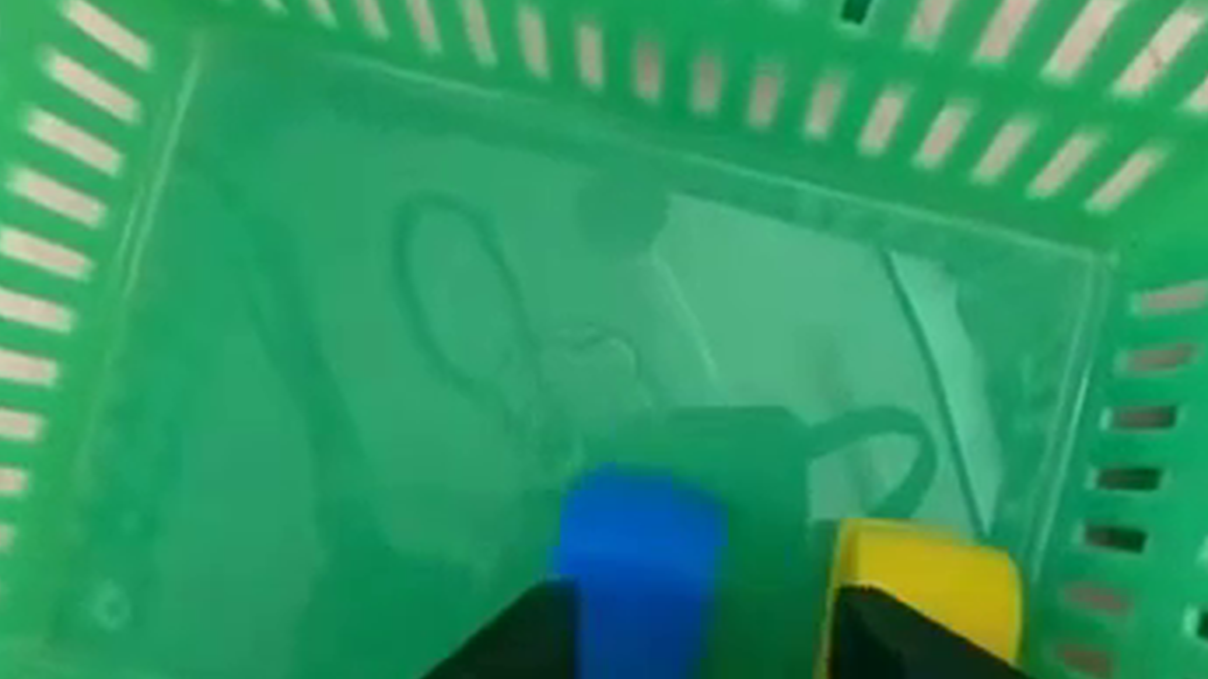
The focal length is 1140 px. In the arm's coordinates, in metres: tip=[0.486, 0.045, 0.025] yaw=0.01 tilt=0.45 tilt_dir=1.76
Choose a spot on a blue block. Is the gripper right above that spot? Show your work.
Blue block: pixel (635, 631)
Spot straight below the gripper: (722, 636)
Error right in the picture ≈ -0.009 m
Error up in the picture ≈ 0.001 m
Picture right, in the arm's axes = (cos(yaw), sin(yaw)) = (cos(0.01), sin(0.01)) = (1.000, 0.010)
Picture up, in the arm's axes = (-sin(yaw), cos(yaw)) = (-0.010, 1.000)
Move = error right × picture right + error up × picture up = -0.009 × (1.000, 0.010) + 0.001 × (-0.010, 1.000) = (-0.009, 0.001) m
Goal = tip + move = (0.486, 0.045) + (-0.009, 0.001) = (0.477, 0.046) m
Distance to move = √((-0.009)² + 0.001²) = 0.009 m
Lined up (within 0.02 m)? 0.009 < 0.02, so yes
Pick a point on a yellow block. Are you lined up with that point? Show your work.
Yellow block: pixel (929, 575)
Spot straight below the gripper: (722, 636)
Error right in the picture ≈ 0.021 m
Error up in the picture ≈ 0.007 m
Picture right, in the arm's axes = (cos(yaw), sin(yaw)) = (cos(0.01), sin(0.01)) = (1.000, 0.010)
Picture up, in the arm's axes = (-sin(yaw), cos(yaw)) = (-0.010, 1.000)
Move = error right × picture right + error up × picture up = 0.021 × (1.000, 0.010) + 0.007 × (-0.010, 1.000) = (0.021, 0.007) m
Goal = tip + move = (0.486, 0.045) + (0.021, 0.007) = (0.507, 0.052) m
Distance to move = √(0.021² + 0.007²) = 0.022 m
Lined up (within 0.02 m)? 0.022 ≥ 0.02, so no
